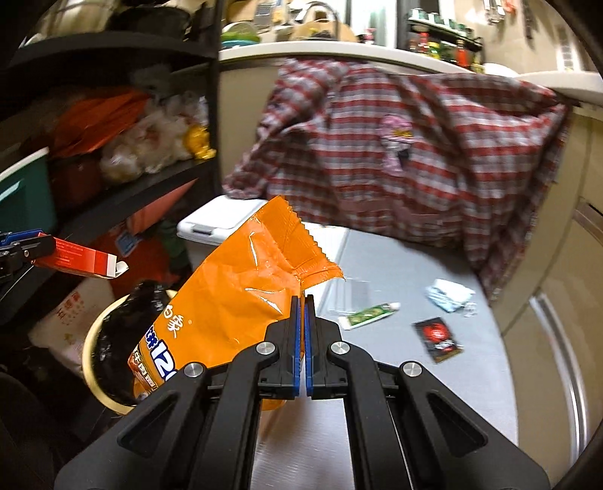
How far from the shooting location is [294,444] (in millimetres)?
199

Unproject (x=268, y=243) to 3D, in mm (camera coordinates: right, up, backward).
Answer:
(-22, 3, -154)

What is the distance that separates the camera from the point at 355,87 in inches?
19.29

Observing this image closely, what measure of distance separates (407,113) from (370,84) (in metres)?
0.128

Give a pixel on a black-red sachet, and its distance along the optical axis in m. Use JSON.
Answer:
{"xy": [439, 339], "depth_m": 0.327}

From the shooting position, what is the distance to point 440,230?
500mm

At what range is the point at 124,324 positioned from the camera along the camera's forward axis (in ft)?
1.196

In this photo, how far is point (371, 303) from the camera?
1.327 feet

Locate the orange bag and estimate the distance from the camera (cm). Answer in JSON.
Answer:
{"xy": [234, 279], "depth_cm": 14.4}

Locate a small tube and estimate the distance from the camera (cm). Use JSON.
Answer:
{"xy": [368, 316], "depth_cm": 37.7}

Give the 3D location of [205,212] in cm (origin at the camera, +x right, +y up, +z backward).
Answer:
(-26.6, 9.6, -60.2)

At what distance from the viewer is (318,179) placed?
2.175 feet

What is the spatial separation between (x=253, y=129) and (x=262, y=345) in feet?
2.199

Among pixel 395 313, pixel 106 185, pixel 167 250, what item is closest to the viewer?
pixel 395 313

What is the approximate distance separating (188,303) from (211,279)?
0.028m

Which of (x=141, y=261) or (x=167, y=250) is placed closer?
(x=141, y=261)

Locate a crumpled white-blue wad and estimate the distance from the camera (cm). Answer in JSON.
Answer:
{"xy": [449, 296], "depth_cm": 38.8}

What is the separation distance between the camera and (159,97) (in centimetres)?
54.9

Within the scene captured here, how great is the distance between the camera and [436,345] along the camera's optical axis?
32.0cm

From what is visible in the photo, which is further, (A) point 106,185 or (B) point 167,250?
(B) point 167,250

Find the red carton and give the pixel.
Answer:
(85,260)

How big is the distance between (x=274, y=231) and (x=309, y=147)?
1.656 ft

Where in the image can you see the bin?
(89, 351)
